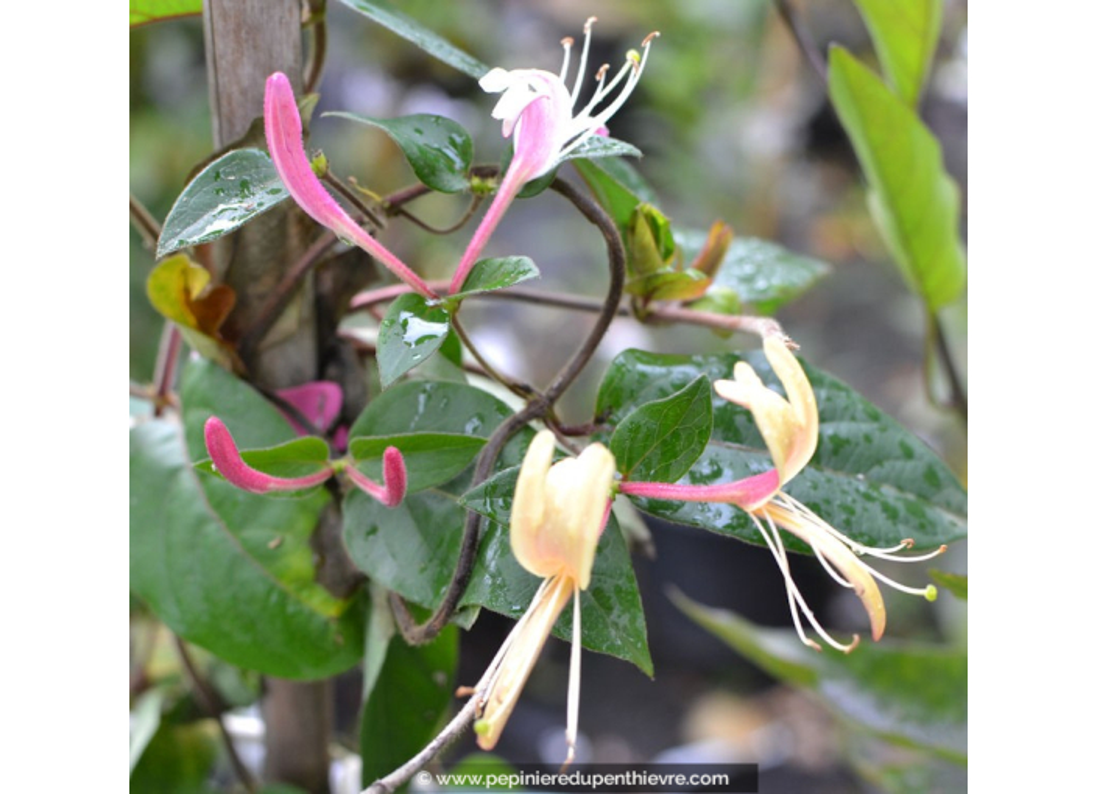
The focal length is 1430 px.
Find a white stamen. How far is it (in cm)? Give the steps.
Location: (574, 684)
Edge pixels: (569, 763), (577, 584)
Apparent span = sqrt((577 - 569)^2 + (763 - 584)^2) = 179 px
Actual span: about 2.0 cm
Depth = focal length * actual span / apparent span = 1430 * 2.0 / 179 = 16.0 cm
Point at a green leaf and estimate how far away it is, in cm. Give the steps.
Location: (835, 478)
Edge pixels: (602, 388), (963, 512)
Apparent span = sqrt((963 - 602)^2 + (512 - 388)^2) = 382 px
Actual span: about 5.7 cm
Depth = focal length * actual span / apparent span = 1430 * 5.7 / 382 = 21.3 cm
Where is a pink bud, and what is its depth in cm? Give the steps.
Location: (309, 182)
Edge pixels: (267, 78), (430, 298)
Apparent span = sqrt((430 - 267)^2 + (298 - 78)^2) = 274 px
Actual span: about 3.3 cm
Depth = focal length * actual span / apparent span = 1430 * 3.3 / 274 = 17.2 cm
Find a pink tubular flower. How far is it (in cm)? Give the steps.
Location: (786, 509)
Edge pixels: (736, 366), (873, 637)
Apparent span = sqrt((873 - 736)^2 + (637 - 366)^2) = 304 px
Actual span: about 3.6 cm
Depth = focal length * actual span / apparent span = 1430 * 3.6 / 304 = 16.9 cm
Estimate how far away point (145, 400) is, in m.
0.256
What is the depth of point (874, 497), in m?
0.211
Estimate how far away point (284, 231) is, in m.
0.220
